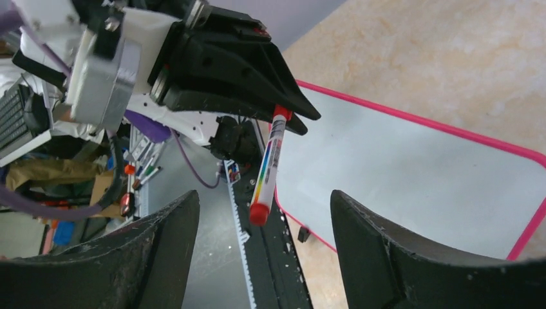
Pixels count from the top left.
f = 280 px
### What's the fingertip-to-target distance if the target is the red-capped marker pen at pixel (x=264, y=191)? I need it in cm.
0.2

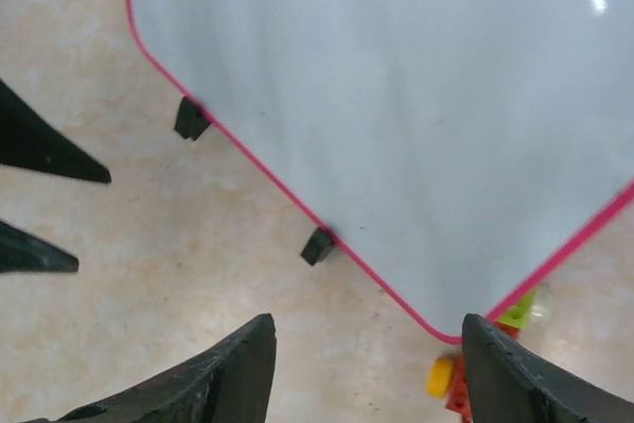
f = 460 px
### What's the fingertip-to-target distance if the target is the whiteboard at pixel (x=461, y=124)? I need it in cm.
11.4

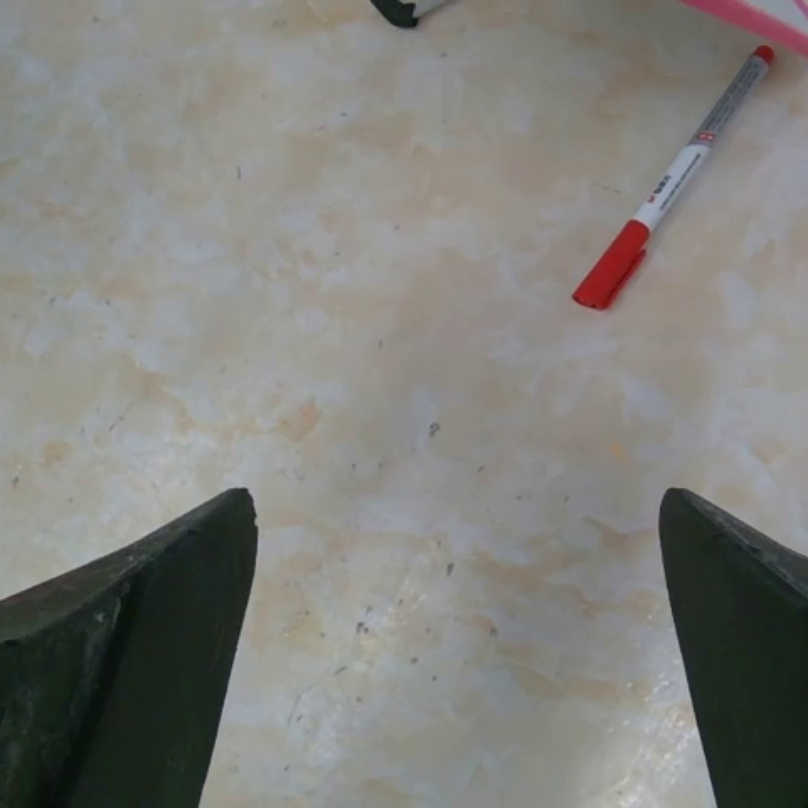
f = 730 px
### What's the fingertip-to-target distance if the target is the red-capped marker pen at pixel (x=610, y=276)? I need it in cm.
17.5

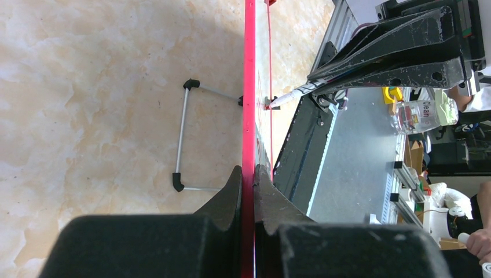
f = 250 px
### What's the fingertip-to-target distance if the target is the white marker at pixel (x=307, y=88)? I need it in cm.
14.3

